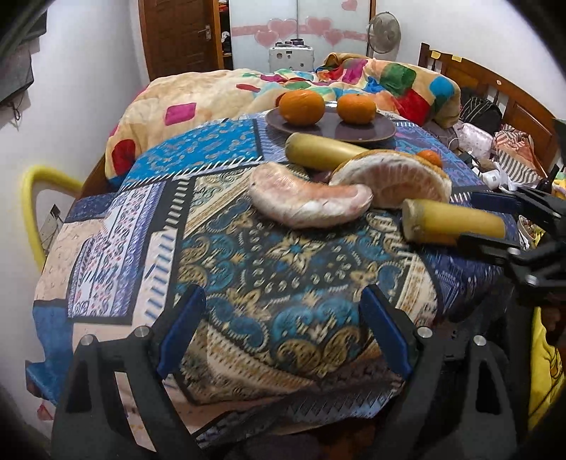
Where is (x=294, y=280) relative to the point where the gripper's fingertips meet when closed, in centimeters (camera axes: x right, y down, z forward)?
(0.7, -0.2, 0.4)

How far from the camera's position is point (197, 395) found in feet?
0.30

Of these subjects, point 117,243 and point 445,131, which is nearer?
point 117,243

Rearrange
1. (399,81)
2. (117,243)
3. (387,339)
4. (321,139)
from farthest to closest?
(399,81), (321,139), (117,243), (387,339)

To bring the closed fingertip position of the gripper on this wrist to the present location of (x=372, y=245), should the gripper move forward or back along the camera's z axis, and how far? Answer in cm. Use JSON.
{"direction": "forward", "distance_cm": 2.0}

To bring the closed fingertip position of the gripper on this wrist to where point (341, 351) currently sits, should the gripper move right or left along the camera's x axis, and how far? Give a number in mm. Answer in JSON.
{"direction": "right", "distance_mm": 34}

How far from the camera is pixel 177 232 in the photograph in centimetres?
16.8

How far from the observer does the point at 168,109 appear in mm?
490

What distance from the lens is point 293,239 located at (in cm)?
16.0

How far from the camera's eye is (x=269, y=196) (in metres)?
0.16

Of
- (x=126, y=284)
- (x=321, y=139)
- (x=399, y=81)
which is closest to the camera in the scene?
(x=126, y=284)

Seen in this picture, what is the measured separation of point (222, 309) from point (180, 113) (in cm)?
56.7

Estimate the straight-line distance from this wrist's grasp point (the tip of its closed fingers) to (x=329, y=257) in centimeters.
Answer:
3.9

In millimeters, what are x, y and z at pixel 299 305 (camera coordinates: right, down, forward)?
(9, 45, 120)

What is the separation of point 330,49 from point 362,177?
2.21m

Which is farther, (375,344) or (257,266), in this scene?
(257,266)

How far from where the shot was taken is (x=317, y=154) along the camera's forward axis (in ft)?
0.66

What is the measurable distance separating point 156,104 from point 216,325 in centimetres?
69.4

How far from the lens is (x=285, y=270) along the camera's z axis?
14.1 centimetres

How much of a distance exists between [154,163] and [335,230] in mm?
264

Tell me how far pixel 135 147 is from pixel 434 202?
0.69 metres

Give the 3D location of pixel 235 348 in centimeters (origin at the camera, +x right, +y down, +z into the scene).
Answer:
(-2.7, 6.7, 10.6)

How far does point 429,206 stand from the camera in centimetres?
13.5

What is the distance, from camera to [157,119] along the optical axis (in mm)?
490

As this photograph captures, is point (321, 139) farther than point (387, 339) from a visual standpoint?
Yes

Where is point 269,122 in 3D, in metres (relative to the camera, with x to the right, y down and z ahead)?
(-0.019, -0.143, 0.270)

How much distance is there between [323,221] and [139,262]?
5.85 inches
